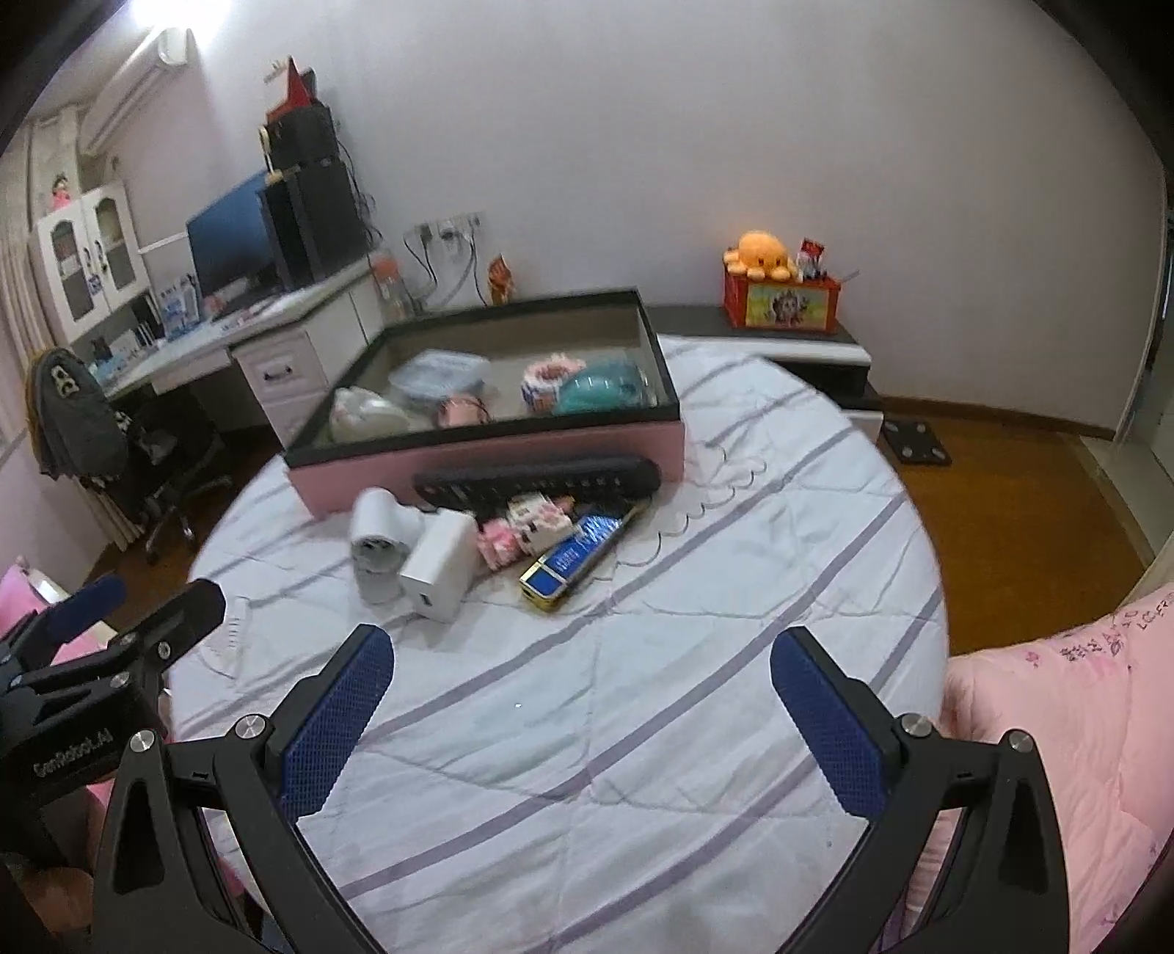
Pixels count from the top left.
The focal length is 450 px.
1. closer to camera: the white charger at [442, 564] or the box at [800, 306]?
white charger
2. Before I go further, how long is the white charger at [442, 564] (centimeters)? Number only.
6.0
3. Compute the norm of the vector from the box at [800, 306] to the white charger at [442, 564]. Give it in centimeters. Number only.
126.4
